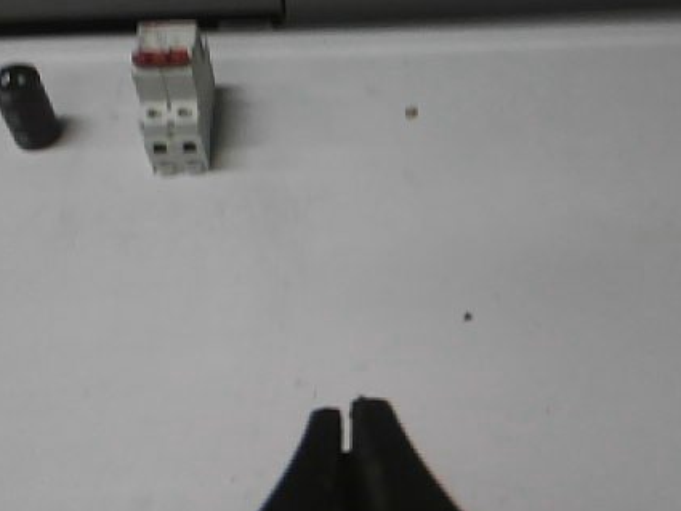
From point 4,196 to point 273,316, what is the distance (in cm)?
19.2

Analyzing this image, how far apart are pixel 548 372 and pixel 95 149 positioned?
31.1 cm

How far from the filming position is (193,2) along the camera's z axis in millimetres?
561

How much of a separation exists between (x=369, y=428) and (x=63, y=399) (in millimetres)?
331

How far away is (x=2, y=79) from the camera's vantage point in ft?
1.571

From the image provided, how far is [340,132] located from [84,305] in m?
0.193

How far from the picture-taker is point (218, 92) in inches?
21.21

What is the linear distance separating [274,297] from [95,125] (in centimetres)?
18.7

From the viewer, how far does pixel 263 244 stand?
0.457 meters

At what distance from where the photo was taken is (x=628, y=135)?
504 millimetres

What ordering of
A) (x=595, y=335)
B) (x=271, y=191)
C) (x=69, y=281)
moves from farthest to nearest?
(x=271, y=191) → (x=69, y=281) → (x=595, y=335)

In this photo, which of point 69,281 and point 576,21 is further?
point 576,21

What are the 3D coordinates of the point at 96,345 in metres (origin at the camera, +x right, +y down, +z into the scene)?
(-0.128, 0.047, 0.418)

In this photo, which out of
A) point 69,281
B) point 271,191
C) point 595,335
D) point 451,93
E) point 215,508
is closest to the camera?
point 215,508

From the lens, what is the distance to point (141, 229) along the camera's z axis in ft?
1.531

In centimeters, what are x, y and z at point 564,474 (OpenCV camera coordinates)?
(10.3, 10.1, 36.6)

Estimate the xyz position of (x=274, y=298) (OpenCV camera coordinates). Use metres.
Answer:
(-0.036, 0.024, 0.433)

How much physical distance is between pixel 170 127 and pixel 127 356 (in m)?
0.137

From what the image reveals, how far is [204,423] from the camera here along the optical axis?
1.273 ft

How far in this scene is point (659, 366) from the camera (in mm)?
400

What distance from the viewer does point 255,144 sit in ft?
1.665

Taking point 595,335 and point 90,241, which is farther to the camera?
point 90,241

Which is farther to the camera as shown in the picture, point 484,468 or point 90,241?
point 90,241
